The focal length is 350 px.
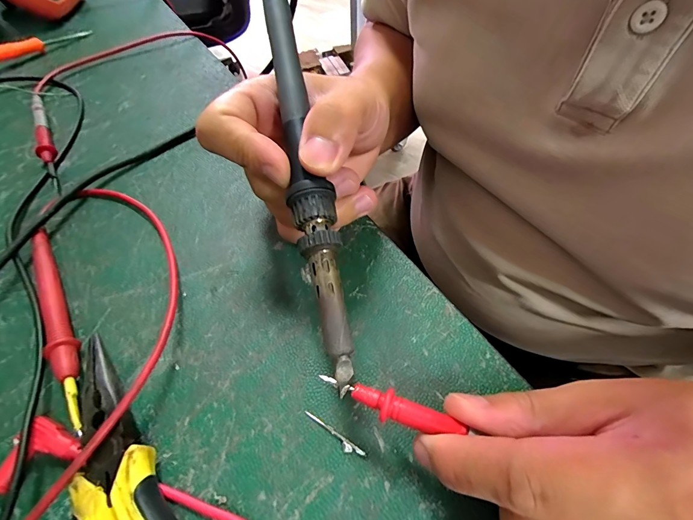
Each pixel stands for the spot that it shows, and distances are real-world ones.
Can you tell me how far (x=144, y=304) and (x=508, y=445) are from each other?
193 mm

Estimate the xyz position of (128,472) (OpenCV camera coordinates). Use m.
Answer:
(-0.087, 0.085, 0.142)

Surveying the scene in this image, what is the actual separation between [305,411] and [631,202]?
7.62 inches

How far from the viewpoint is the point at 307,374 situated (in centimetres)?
17.8

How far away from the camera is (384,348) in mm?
183

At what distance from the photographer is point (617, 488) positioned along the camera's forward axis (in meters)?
0.093

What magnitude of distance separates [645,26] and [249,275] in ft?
0.714

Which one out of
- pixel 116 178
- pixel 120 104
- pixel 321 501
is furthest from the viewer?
pixel 120 104

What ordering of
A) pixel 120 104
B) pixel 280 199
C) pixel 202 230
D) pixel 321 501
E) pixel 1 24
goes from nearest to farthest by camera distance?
1. pixel 321 501
2. pixel 280 199
3. pixel 202 230
4. pixel 120 104
5. pixel 1 24

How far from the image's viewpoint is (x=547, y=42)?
176mm

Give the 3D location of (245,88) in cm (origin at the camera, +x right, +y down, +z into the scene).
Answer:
(-4.9, -8.3, 17.3)

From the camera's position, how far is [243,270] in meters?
0.212

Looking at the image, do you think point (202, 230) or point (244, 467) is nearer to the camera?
point (244, 467)

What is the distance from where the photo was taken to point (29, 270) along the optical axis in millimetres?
221

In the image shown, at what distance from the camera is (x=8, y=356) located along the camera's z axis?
19.0 centimetres

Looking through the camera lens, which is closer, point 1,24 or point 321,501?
point 321,501

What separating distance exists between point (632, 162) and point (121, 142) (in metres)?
0.341

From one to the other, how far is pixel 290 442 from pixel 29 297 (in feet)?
0.594

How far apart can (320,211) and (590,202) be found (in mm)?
153

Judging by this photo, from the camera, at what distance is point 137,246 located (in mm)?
226

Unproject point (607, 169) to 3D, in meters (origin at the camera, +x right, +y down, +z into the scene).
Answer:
(0.134, -0.047, 0.182)

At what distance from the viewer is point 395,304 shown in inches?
7.72

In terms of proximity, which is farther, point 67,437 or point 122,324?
point 122,324
